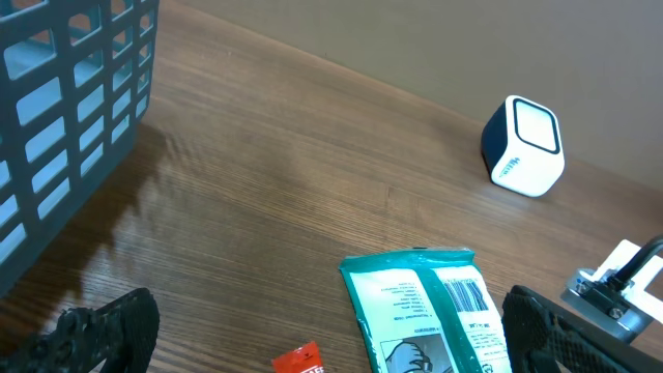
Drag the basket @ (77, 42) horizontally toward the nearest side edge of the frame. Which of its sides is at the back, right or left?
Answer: right
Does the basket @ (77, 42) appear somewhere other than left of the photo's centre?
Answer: no
